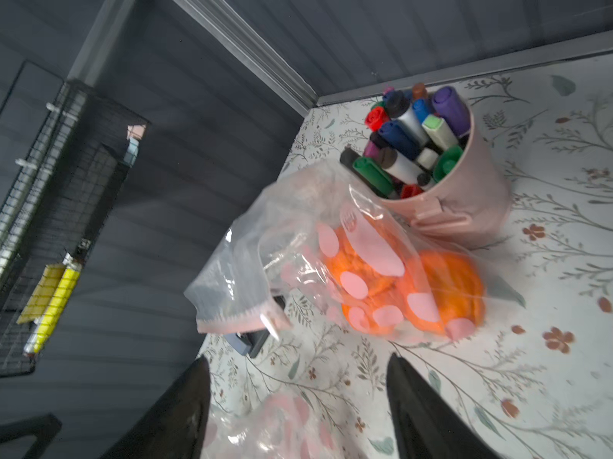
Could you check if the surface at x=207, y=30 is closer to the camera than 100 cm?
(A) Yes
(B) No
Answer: A
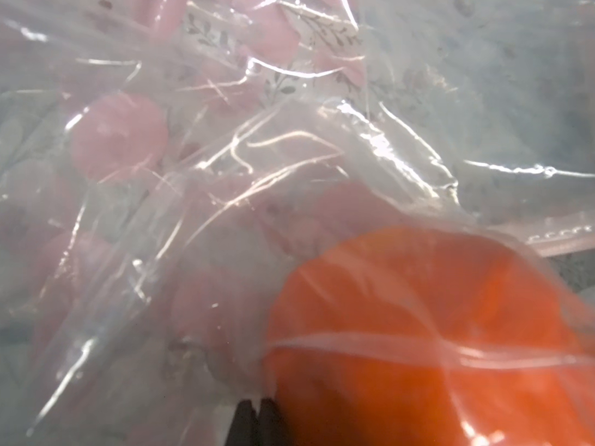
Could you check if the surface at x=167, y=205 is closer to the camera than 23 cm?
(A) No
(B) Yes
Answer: B
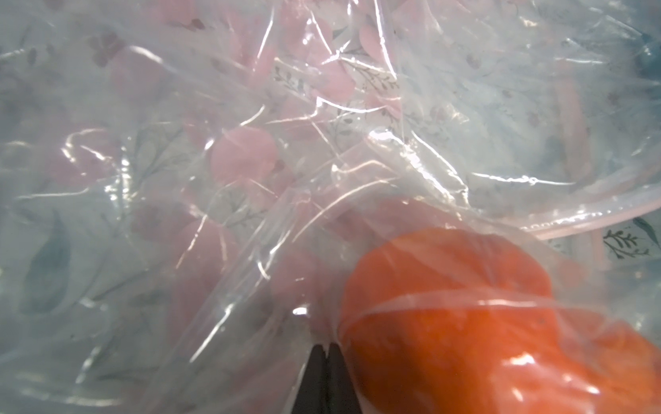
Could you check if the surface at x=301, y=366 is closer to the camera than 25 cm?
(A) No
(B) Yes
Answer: B
